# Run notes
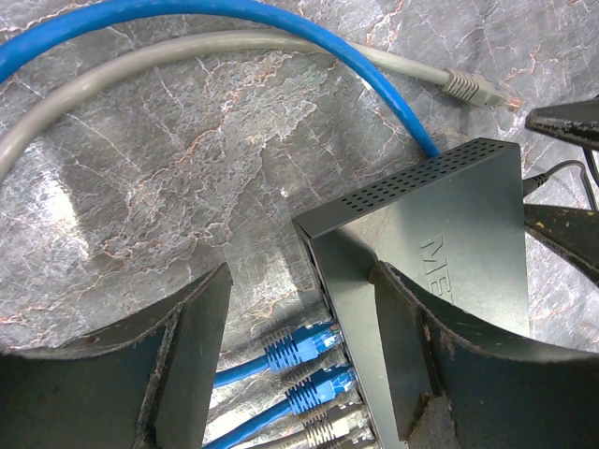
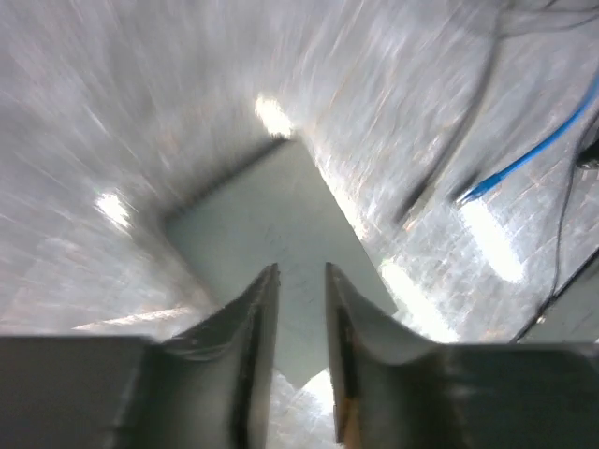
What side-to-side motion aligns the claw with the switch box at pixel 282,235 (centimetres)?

1.3 centimetres to the left

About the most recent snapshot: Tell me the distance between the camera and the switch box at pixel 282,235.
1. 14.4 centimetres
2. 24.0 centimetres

2.

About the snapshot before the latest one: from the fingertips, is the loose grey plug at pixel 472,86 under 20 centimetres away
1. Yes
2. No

1.

